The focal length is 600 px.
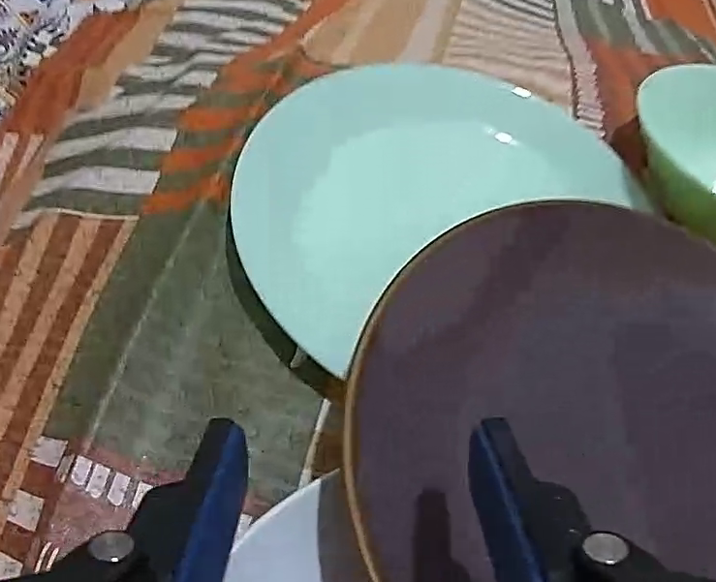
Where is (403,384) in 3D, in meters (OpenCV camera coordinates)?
(0.012, 0.024, 0.153)

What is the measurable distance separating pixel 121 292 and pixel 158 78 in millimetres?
162

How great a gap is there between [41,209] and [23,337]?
0.232ft

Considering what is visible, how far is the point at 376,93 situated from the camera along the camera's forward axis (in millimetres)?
264

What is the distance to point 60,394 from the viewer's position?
19.3cm

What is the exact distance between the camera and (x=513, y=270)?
0.18 metres

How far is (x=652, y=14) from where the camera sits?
50.1 cm

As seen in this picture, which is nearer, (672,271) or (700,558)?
(700,558)

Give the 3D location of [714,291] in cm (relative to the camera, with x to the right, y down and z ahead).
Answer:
(13.4, 0.1, 19.5)

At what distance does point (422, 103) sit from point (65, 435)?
209 millimetres

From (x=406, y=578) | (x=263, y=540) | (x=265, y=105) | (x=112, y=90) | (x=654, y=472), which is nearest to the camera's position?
(x=406, y=578)

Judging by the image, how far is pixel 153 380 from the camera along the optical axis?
0.18 metres

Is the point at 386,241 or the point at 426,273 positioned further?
the point at 386,241

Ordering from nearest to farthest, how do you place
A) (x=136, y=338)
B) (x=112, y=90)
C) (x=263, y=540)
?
(x=263, y=540) < (x=136, y=338) < (x=112, y=90)

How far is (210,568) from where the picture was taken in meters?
0.09

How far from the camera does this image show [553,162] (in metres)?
0.27

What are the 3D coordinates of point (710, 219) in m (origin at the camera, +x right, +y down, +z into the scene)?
(0.152, -0.031, 0.224)

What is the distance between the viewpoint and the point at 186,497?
0.09 meters

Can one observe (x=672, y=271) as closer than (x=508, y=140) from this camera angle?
Yes

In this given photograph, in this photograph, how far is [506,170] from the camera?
26.4cm

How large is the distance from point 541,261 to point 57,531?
0.17 metres

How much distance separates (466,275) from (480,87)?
0.14 meters

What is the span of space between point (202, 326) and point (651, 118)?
22.2 centimetres
